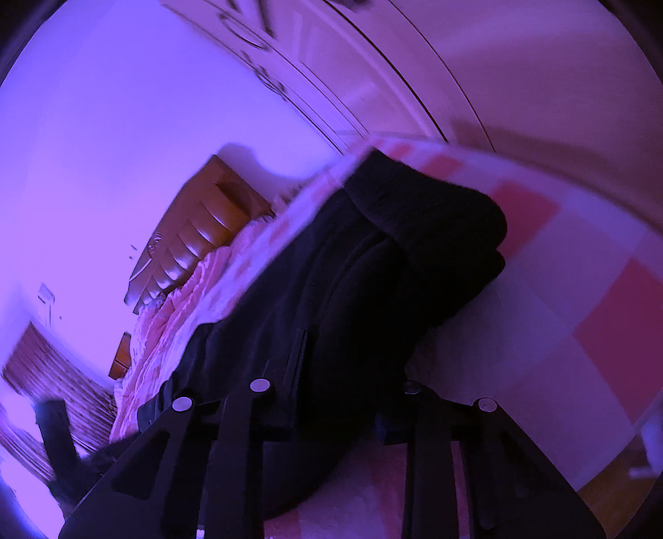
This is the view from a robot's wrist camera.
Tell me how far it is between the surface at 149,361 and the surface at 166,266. Approx. 957 mm
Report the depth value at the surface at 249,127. Approx. 1519 mm
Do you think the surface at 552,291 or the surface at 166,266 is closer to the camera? The surface at 552,291
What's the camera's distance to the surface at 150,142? Approx. 1406 mm
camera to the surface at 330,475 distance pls Approx. 111 mm
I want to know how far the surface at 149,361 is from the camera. Approx. 1129 mm
